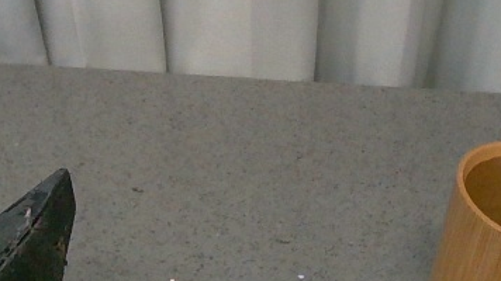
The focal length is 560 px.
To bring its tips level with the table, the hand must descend 28 cm.
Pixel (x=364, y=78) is 0 cm above the table.
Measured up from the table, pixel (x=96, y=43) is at 3 cm.
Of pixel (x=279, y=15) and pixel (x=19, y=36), pixel (x=19, y=36) is lower.
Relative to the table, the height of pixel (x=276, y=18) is 8 cm.
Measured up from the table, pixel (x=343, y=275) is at 0 cm.
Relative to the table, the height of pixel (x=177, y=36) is 4 cm.
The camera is 35 cm above the table.
